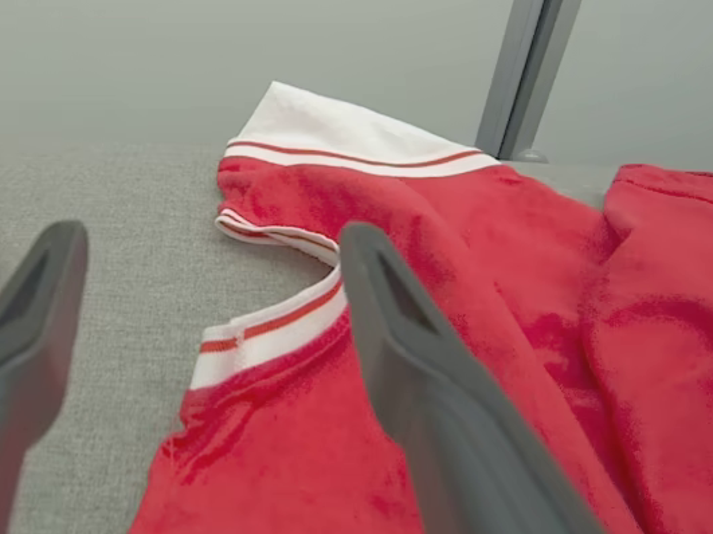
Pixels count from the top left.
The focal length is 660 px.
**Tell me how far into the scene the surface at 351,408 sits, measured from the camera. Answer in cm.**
22.4 cm

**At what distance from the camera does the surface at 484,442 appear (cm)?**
7.3 cm

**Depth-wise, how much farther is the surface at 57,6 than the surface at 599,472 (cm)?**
38.6 cm

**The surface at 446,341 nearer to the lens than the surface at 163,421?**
yes

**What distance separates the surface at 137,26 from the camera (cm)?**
60.2 cm

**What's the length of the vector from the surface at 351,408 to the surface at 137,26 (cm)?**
51.7 cm

